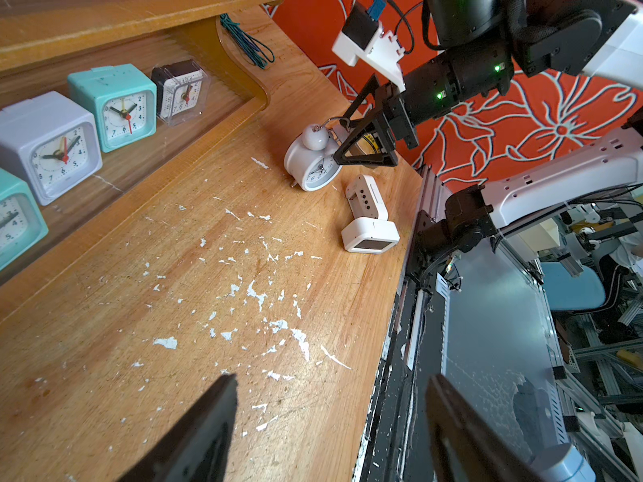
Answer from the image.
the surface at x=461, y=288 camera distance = 580 mm
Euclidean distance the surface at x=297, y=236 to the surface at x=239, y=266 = 99 mm
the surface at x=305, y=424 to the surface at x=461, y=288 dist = 442 mm
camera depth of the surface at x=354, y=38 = 277 mm
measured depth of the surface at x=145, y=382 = 229 mm
